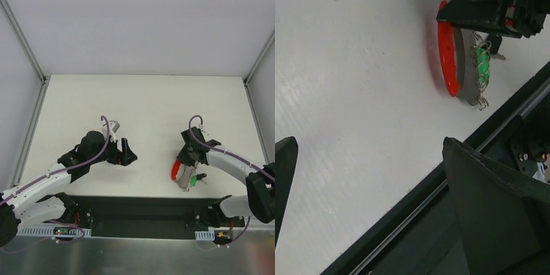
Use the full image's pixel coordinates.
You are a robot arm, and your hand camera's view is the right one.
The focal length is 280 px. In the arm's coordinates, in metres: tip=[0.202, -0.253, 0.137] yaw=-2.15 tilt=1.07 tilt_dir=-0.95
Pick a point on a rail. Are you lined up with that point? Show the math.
Rail: at (427, 199)
Going straight down, the gripper lands at: (294, 137)
Error right in the image ~ 0.164 m
Error up in the image ~ -0.077 m
Image right, in the arm's axes = (cos(yaw), sin(yaw)) = (cos(-2.15), sin(-2.15)) = (-0.547, -0.837)
Image up, in the arm's axes = (-sin(yaw), cos(yaw)) = (0.837, -0.547)
Move = error right * image right + error up * image up = 0.164 * (-0.547, -0.837) + (-0.077) * (0.837, -0.547) = (-0.154, -0.095) m
Target = tip + move = (0.202, -0.253) + (-0.154, -0.095) = (0.048, -0.348) m
Distance to move = sqrt((-0.154)**2 + (-0.095)**2) = 0.181 m
Lined up (within 0.02 m)? 0.181 >= 0.02, so no
